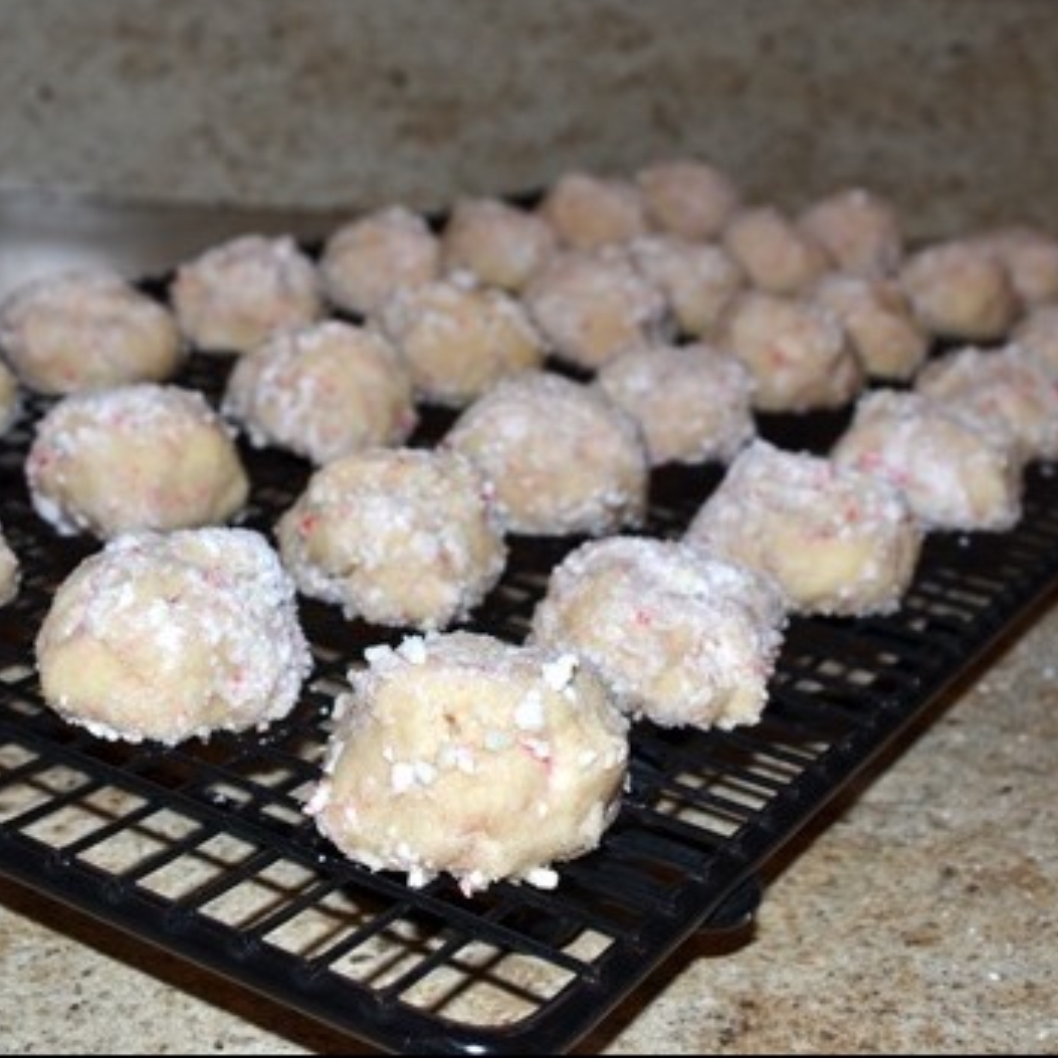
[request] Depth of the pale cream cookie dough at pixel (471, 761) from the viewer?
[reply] About 39.9cm from the camera.
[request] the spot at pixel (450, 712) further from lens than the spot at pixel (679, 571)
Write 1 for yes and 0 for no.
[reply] 0
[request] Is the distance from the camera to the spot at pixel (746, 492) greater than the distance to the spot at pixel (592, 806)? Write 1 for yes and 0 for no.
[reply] 1
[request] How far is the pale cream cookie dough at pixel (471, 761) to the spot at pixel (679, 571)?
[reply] It's about 7.5cm.
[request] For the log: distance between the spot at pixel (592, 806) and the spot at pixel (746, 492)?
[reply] My estimate is 11.9cm.
